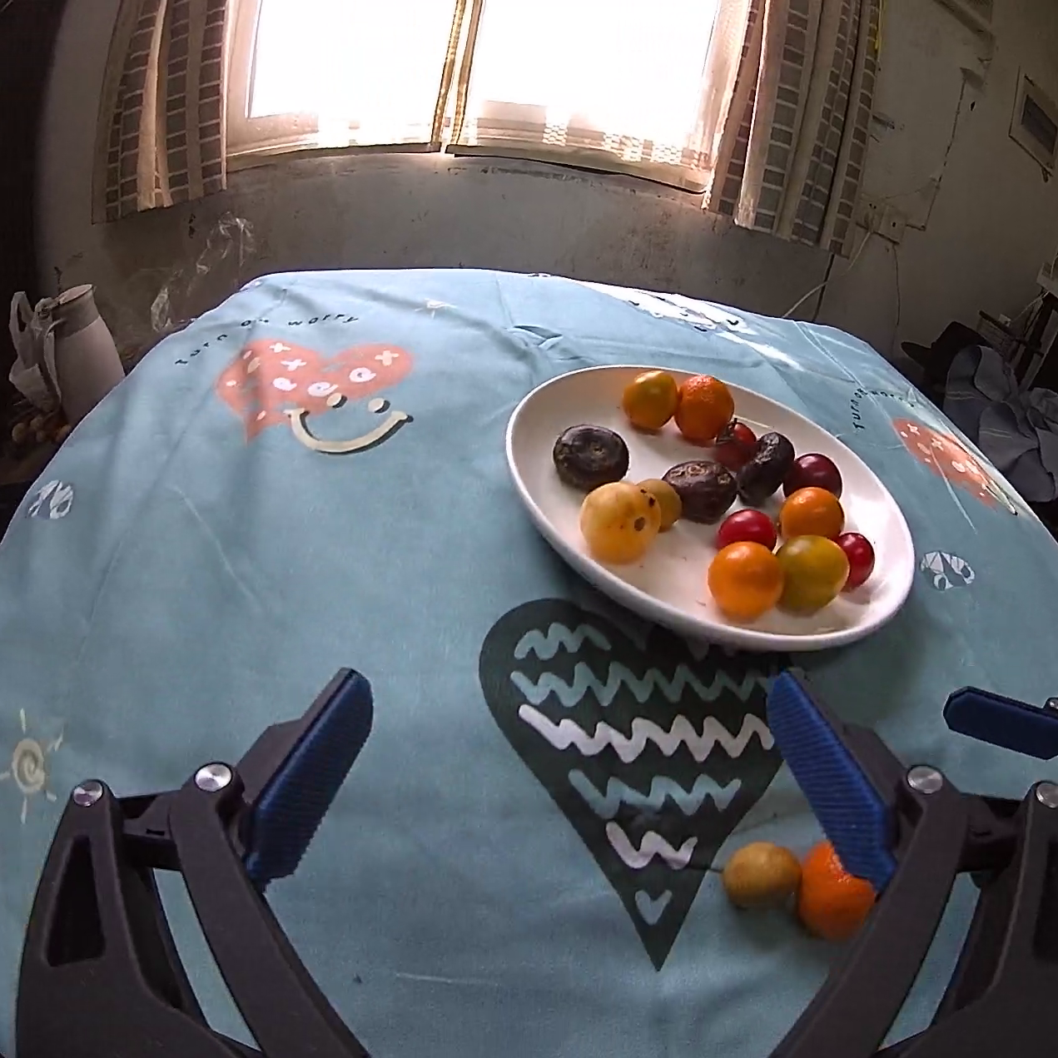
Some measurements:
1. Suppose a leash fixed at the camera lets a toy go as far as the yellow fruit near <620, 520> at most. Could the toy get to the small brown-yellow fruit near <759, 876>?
yes
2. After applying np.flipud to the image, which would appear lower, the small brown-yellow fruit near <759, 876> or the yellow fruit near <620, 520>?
the yellow fruit
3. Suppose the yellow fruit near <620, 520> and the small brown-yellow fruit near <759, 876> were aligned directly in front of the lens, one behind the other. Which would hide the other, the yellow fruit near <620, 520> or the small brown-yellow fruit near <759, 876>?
the small brown-yellow fruit
